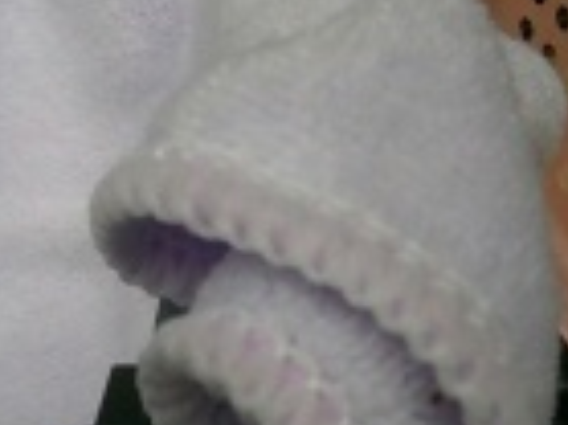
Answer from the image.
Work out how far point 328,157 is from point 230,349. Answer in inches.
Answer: 0.6 inches.
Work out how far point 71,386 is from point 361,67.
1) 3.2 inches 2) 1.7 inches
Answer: 1) 3.2 inches
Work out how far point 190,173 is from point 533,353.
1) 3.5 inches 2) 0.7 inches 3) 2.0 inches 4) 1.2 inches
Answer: 4) 1.2 inches
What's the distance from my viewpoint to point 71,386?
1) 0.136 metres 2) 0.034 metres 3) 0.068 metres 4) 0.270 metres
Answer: 1) 0.136 metres
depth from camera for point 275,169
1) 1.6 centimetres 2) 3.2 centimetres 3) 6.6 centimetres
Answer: 3) 6.6 centimetres
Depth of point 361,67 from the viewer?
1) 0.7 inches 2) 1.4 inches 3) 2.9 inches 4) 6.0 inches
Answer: 3) 2.9 inches
